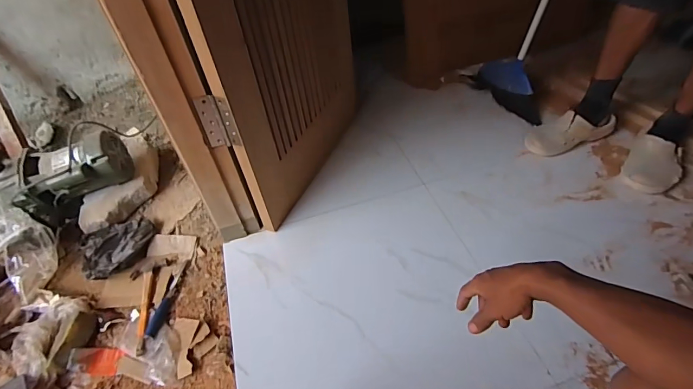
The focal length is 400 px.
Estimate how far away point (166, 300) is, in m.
0.993
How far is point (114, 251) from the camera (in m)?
1.091
